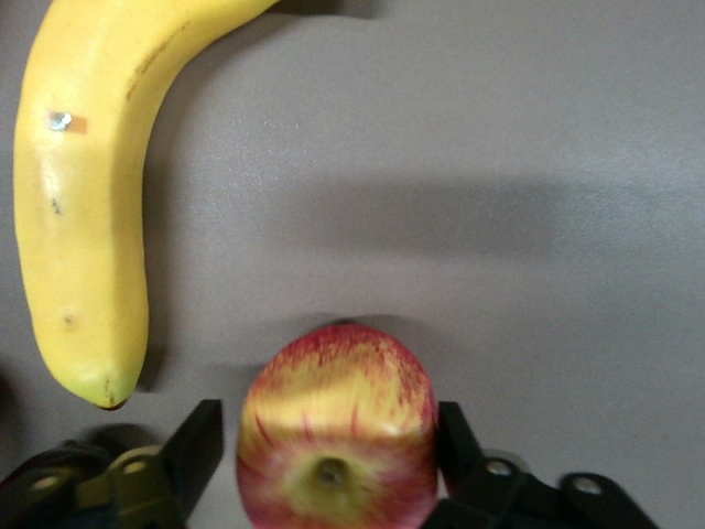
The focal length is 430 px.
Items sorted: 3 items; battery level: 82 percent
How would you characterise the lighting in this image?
The lighting is uneven, with soft shadows across the surface and a brighter sheen towards the right.
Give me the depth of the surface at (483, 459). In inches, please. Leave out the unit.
4.6
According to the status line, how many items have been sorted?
3 items
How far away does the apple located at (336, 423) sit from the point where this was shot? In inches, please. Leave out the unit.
4.7
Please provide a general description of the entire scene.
A yellow banana lies at the upper left of a plain grey surface, and a red and yellow apple sits at the bottom near the centre. Two dark gripper fingers extend from the bottom edge on either side of the apple.
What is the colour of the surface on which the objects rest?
The surface is grey.
